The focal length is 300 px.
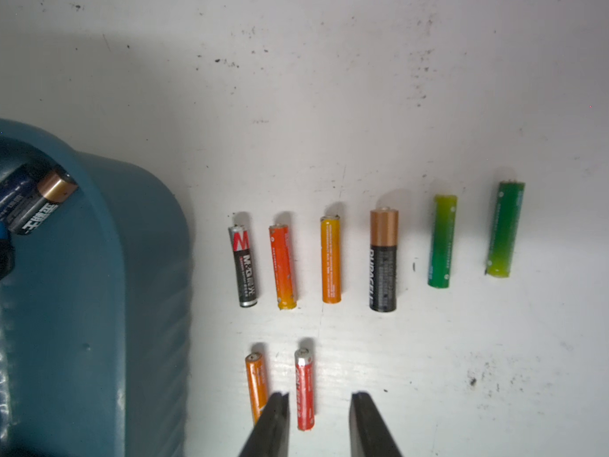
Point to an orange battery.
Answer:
(255, 381)

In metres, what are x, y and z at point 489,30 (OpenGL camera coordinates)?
(0.085, 0.084, -0.138)

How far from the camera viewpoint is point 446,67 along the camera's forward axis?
0.467 ft

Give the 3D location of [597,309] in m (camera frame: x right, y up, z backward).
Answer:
(0.145, -0.038, -0.142)

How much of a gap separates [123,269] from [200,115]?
9.0cm

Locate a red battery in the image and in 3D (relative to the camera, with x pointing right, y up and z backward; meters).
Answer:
[304, 388], at (0.000, -0.083, -0.162)

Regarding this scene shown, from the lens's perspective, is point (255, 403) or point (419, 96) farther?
point (255, 403)

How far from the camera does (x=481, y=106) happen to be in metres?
0.141

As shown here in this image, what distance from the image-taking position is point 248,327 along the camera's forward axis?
17.3 cm

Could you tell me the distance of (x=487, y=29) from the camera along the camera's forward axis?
0.453ft

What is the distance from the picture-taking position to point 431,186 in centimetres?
14.9

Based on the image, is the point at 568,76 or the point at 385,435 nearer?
the point at 385,435

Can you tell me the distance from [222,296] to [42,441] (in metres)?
0.173

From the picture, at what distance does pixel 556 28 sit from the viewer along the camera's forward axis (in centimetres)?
13.3

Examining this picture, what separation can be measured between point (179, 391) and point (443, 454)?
15.5 cm

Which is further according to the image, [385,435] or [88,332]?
[88,332]

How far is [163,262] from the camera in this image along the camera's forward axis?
0.449 ft

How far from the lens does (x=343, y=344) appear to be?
165 mm

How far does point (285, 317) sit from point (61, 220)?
0.147 m
